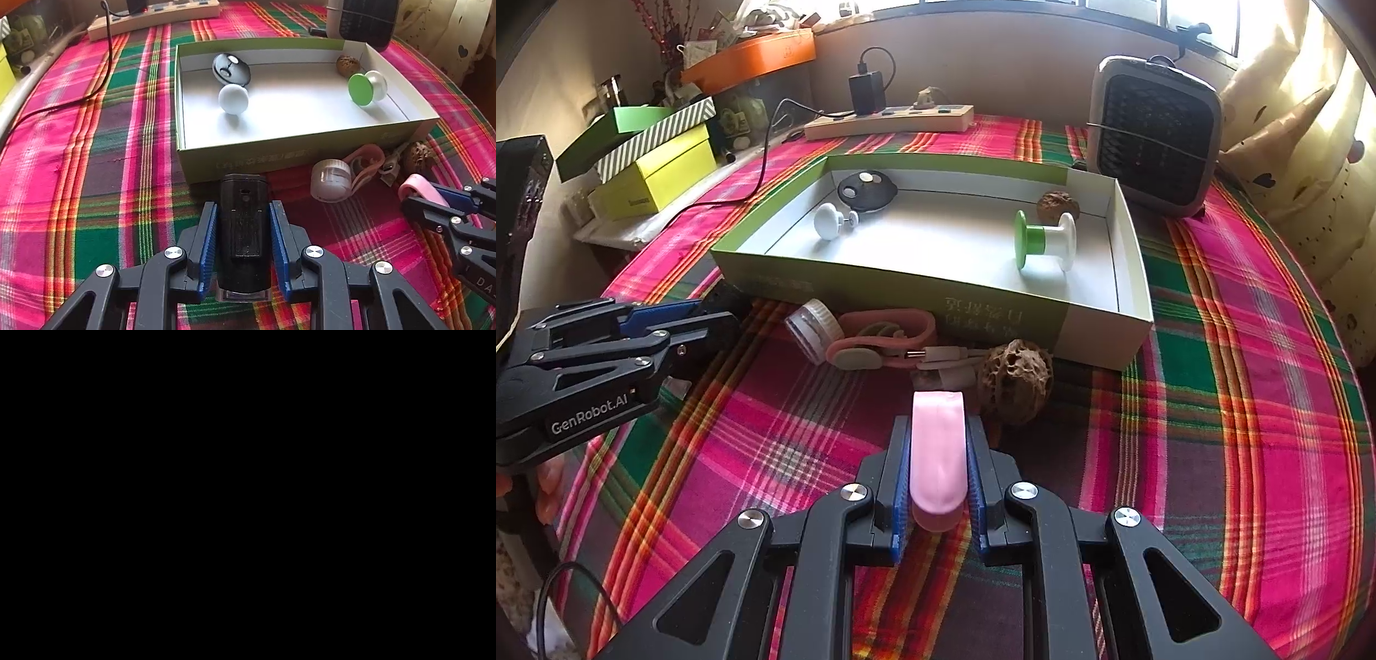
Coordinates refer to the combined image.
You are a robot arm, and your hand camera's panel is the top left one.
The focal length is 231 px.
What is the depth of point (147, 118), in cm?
19.4
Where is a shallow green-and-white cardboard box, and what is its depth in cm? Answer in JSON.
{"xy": [294, 153], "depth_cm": 14.9}
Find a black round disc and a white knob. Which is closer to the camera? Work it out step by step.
Black round disc: at (231, 69), depth ≈ 20.8 cm
White knob: at (234, 99), depth ≈ 18.0 cm
Comparison: 18.0 < 20.8
Closer: white knob
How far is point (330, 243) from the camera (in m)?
0.13
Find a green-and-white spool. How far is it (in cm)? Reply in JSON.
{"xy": [368, 88], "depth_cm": 19.4}
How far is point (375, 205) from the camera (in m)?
0.14
